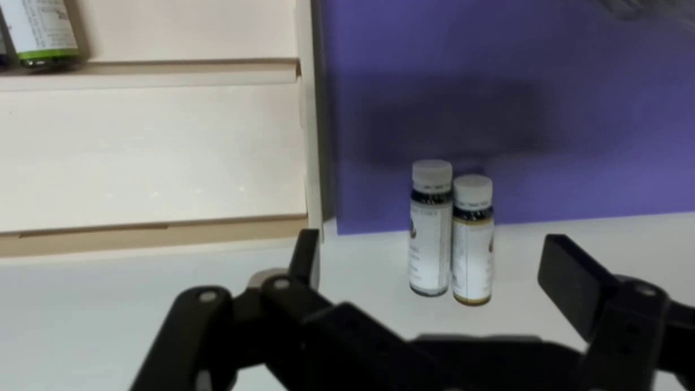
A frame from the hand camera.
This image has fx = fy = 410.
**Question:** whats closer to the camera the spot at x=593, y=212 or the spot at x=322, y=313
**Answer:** The spot at x=322, y=313

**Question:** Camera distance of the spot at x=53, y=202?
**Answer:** ~23 cm

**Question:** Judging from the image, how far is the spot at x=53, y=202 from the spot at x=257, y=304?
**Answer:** ~19 cm

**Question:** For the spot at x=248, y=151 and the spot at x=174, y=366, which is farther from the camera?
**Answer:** The spot at x=248, y=151

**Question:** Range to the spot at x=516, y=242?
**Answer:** ~27 cm

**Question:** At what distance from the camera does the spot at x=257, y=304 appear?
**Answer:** ~11 cm

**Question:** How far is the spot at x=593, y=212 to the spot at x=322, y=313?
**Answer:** ~24 cm

